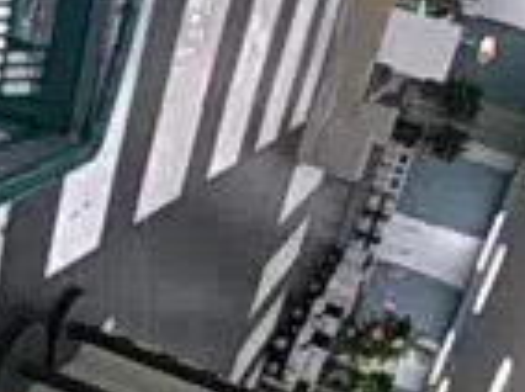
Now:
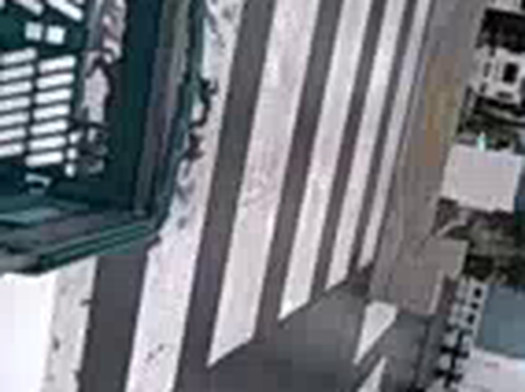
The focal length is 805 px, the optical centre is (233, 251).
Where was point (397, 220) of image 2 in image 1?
[332, 82]
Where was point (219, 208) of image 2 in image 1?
[154, 63]
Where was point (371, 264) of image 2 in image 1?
[302, 125]
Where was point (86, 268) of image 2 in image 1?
hidden
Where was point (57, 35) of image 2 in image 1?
out of view
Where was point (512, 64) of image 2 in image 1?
out of view
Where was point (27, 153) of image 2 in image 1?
out of view
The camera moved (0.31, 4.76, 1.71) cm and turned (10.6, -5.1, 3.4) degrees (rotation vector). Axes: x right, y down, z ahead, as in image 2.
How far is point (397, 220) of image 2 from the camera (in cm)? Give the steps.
Same point in image 1: (332, 82)
Lens distortion: small
Corrected for the turn = (332, 82) rotated by (-10.6, 5.1, -3.4) degrees = (397, 224)
Parallax in y = 224 - 220 = 4 px, too small to triangulate
Depth by eye: about 670.7 cm
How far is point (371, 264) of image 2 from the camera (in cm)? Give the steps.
Same point in image 1: (302, 125)
Lens distortion: small
Corrected for the turn = (302, 125) rotated by (-10.6, 5.1, -3.4) degrees = (371, 268)
Parallax in y = 268 - 264 = 4 px, too small to triangulate
Depth by eye: about 638.2 cm
